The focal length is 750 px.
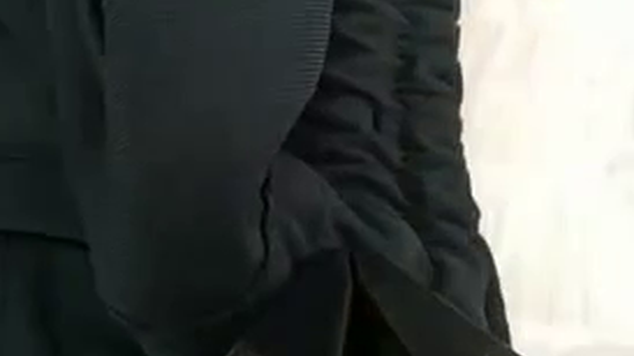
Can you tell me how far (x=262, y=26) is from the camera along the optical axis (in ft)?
0.353

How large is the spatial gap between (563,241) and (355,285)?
11.6 cm

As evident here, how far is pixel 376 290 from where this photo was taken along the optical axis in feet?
0.299

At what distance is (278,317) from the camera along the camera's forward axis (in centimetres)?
8.2

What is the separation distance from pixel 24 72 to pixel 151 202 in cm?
4.4

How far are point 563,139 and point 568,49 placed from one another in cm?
2.7

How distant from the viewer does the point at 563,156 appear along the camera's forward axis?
0.656 feet

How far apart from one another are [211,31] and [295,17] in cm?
1.3

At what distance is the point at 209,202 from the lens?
10.7 centimetres

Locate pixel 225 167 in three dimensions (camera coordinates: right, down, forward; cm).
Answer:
(-1.3, -0.2, 10.7)

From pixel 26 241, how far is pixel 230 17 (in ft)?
0.182

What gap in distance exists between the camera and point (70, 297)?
0.418 ft

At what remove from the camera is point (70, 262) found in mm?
129

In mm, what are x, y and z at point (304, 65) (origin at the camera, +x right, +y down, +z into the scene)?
(-2, -17, 111)

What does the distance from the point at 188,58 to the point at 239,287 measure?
34 millimetres

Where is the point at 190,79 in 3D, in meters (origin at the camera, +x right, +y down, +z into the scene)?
(-0.018, -0.014, 0.104)

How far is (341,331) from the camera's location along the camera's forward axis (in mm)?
79

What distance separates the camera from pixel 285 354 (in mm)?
73
